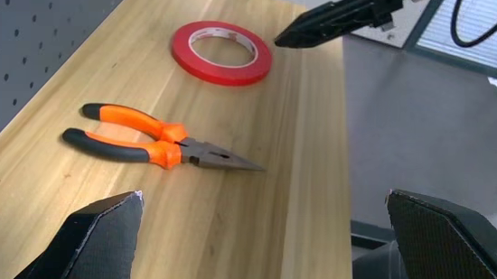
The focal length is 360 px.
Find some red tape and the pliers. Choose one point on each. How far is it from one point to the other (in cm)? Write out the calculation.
Red tape: pixel (249, 73), depth: about 38.9 cm
Pliers: pixel (173, 148), depth: about 29.0 cm
Offset across the image: about 11.1 cm
Depth offset = 38.9 - 29.0 = 9.9 cm
Straight-line distance = sqrt(offset across the image^2 + depth offset^2) = sqrt(11.1^2 + 9.9^2) = 14.9 cm
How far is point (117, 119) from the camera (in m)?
0.309
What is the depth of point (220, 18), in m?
0.476
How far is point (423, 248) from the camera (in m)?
0.084
